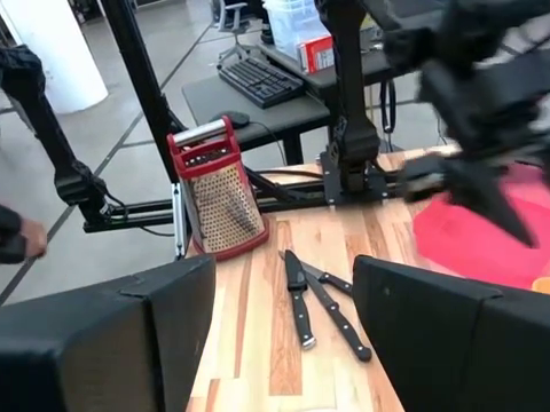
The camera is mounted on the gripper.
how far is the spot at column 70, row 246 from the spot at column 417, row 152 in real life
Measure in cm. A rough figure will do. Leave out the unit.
217
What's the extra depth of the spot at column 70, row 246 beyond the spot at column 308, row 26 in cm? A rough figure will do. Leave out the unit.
117
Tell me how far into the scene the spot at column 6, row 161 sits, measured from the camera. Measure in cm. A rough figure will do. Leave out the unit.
361
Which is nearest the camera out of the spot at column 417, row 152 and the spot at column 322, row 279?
spot at column 322, row 279
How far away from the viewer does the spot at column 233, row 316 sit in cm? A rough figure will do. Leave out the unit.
62
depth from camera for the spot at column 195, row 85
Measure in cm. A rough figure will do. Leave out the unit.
147
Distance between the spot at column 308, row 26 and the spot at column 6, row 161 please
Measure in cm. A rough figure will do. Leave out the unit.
382
